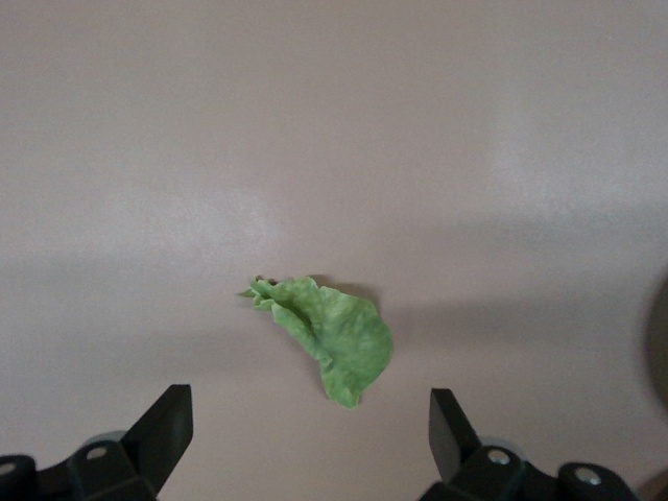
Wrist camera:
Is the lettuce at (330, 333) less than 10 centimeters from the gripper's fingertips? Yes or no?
No.
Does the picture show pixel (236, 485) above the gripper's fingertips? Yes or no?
No.
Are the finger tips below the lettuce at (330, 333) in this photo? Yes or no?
Yes.
